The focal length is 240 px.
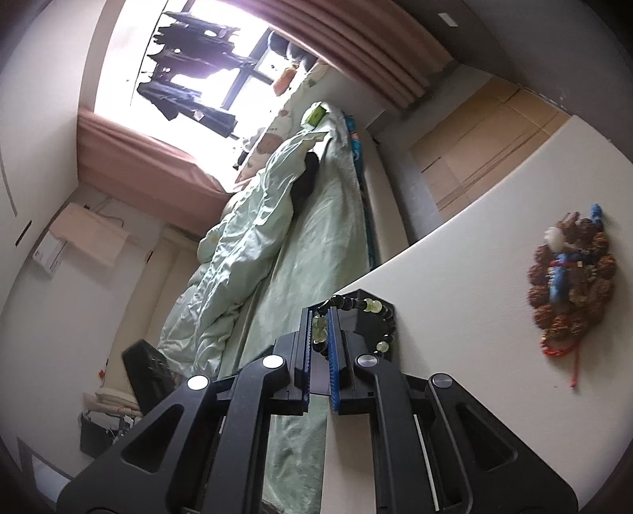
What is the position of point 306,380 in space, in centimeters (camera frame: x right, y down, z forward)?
(-0.4, 4.3, 7.4)

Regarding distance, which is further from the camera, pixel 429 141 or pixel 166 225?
pixel 166 225

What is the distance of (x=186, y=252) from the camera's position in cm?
226.6

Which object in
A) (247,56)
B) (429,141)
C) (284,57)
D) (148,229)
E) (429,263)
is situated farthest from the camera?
(148,229)

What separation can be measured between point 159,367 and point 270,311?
41.2 cm

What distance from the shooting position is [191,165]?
1.65 metres

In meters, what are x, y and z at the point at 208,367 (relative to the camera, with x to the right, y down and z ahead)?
(-0.420, 0.438, 0.787)

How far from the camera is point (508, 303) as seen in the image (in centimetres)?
16.1

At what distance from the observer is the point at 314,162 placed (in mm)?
773

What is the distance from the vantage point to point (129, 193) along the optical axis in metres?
1.80

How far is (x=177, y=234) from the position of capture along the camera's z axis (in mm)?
2248

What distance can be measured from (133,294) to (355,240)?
2.30 m

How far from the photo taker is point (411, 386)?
6.9 centimetres

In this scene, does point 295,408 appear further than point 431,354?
No

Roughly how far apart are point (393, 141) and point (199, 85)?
2.05 meters

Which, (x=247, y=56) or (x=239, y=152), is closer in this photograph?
(x=247, y=56)

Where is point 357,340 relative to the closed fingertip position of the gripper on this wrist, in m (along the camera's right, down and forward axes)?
(0.016, 0.000, -0.031)

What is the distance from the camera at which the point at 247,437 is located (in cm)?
4.5

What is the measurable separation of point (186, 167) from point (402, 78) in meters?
1.66

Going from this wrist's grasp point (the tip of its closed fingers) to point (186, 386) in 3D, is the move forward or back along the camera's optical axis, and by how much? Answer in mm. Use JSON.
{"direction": "back", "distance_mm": 69}

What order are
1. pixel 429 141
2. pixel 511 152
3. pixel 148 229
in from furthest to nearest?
pixel 148 229
pixel 429 141
pixel 511 152

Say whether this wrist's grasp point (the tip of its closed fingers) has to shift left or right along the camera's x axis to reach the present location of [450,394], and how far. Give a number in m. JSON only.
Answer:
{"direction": "right", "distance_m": 0.038}

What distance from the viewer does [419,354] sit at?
21.9cm

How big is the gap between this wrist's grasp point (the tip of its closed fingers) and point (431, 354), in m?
0.15

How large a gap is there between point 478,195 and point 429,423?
87.8 centimetres

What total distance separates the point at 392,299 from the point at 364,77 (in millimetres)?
1391

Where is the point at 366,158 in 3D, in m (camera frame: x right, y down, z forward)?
(0.214, -0.420, 1.007)
